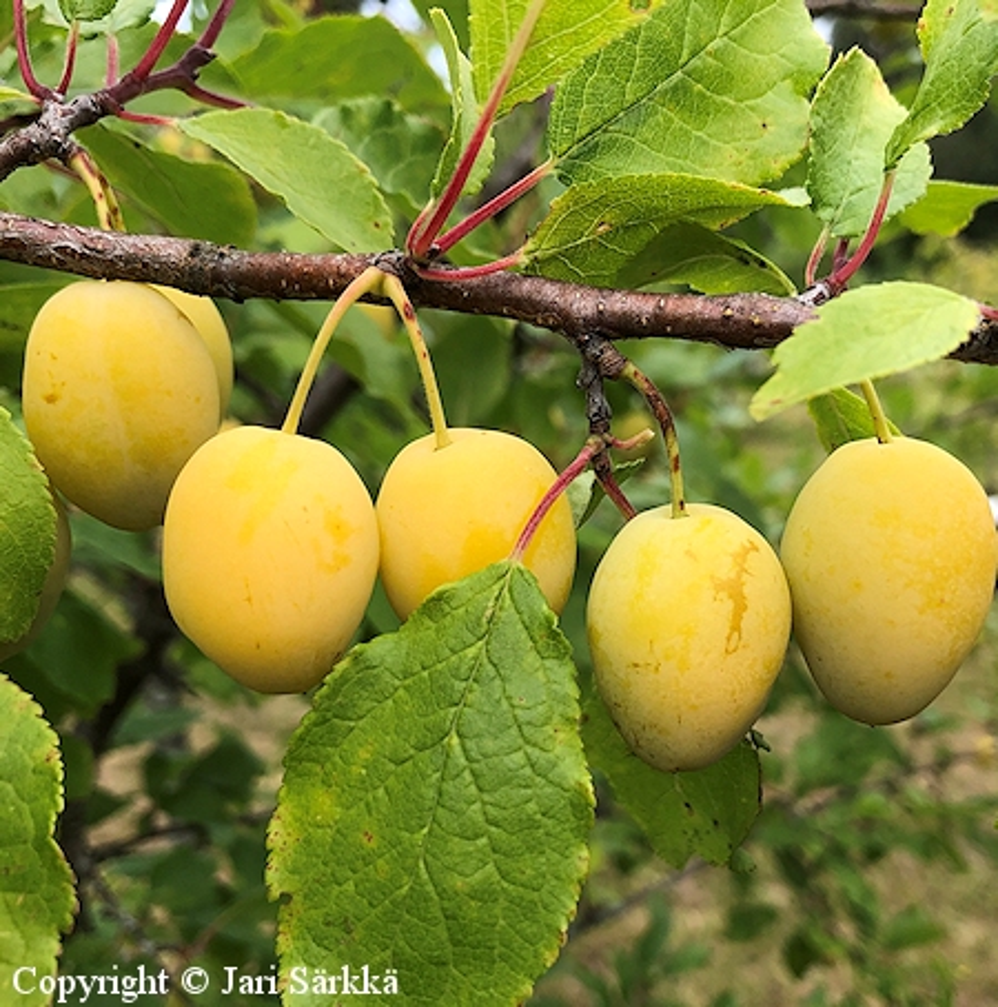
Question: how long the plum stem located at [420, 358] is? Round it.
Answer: 1 in

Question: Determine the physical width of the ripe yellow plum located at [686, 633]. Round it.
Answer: 1 in

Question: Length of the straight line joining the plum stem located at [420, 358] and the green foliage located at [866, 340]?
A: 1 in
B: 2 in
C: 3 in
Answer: C

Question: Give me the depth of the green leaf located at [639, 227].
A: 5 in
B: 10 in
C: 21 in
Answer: B

